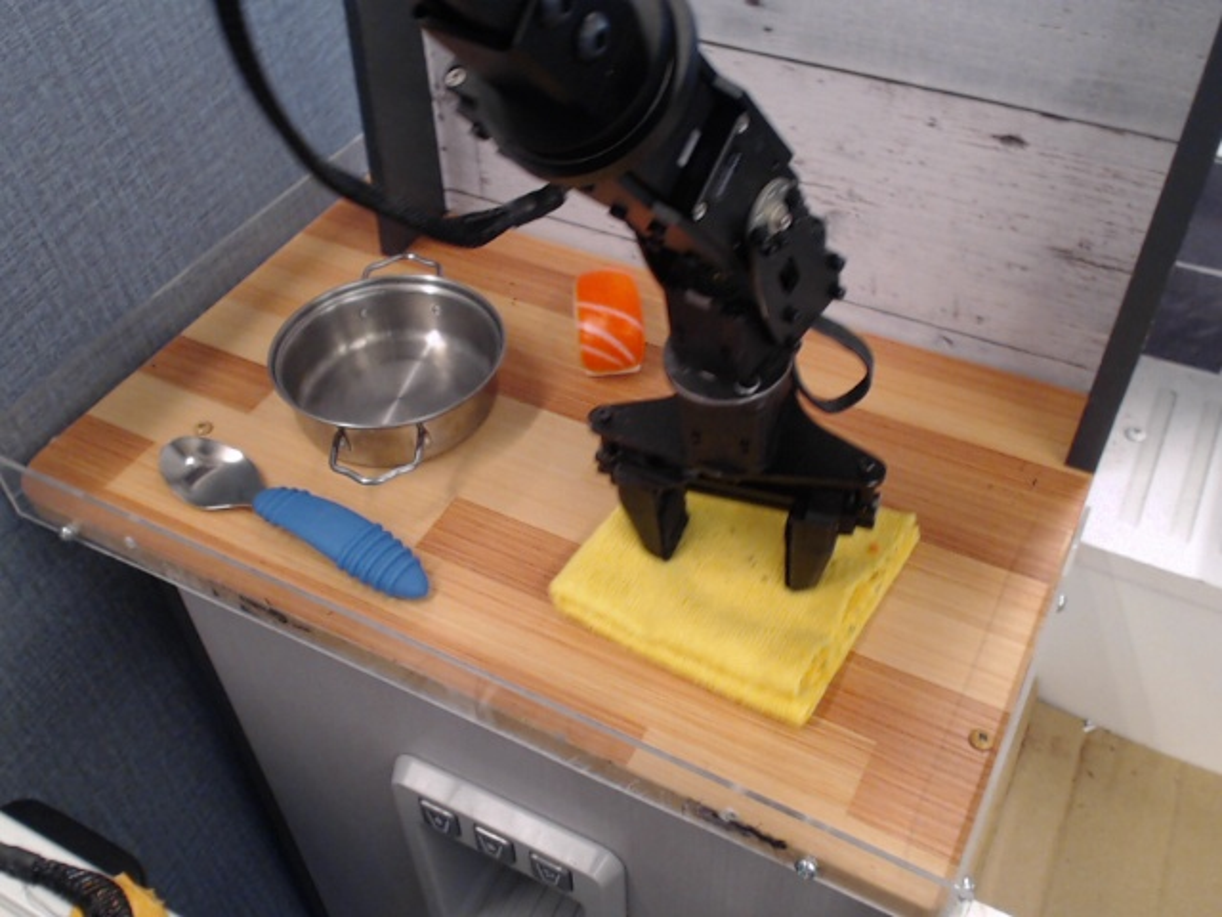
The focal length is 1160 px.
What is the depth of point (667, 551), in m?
0.443
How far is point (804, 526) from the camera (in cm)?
39.4
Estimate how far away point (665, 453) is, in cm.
39.7
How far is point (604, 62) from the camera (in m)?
0.226
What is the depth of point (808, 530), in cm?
39.5
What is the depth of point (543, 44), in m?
0.210
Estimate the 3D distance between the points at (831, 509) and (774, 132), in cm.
14.5
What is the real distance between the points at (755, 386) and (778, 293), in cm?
3.8
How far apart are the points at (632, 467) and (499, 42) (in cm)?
22.2
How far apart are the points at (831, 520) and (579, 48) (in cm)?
21.2
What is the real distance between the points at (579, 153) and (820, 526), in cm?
19.1
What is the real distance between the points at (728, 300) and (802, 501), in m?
0.099
